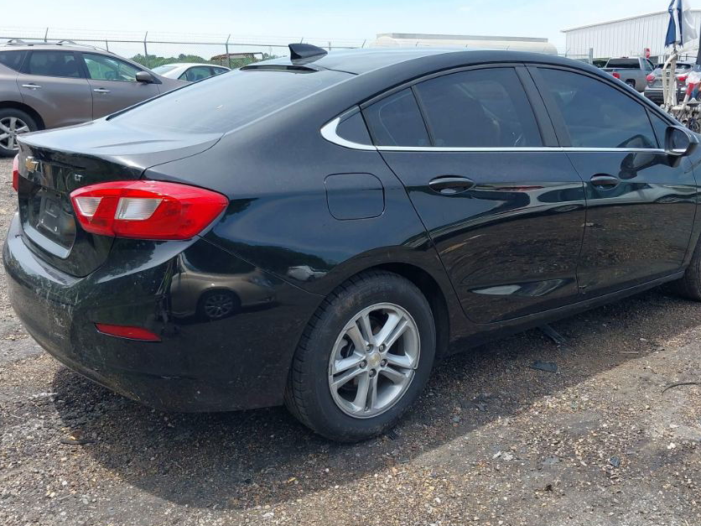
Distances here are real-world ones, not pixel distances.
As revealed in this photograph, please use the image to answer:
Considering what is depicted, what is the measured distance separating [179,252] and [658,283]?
3010 millimetres

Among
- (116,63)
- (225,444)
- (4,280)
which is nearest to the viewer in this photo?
(225,444)

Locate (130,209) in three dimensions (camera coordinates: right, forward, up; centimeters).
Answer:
(-77, 259, 19)

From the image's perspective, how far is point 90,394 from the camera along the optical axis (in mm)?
3556

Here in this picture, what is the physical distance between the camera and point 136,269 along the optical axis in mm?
2594

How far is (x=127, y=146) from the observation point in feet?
9.27

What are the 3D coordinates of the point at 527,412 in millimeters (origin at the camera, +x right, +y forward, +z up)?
(812, 3354, -683)

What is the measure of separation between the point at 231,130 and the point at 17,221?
1.22 meters

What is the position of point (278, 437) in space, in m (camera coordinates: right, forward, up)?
(-0.31, 3.18, -0.75)

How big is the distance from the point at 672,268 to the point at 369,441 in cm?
236

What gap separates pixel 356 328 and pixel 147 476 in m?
1.00

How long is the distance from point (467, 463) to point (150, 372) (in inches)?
50.8

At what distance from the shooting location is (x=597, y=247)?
3.79 m

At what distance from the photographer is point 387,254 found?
2.92m

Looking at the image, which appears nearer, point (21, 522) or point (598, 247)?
point (21, 522)

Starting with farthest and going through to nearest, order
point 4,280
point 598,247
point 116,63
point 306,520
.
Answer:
point 116,63, point 4,280, point 598,247, point 306,520

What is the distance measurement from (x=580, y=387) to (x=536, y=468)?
0.81 m

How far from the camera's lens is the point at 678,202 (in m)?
4.24

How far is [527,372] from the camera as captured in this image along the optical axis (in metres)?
3.78

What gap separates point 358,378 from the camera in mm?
3038

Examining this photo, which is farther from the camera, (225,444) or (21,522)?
(225,444)

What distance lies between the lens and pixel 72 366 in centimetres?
290

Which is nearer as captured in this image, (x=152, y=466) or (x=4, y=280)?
(x=152, y=466)
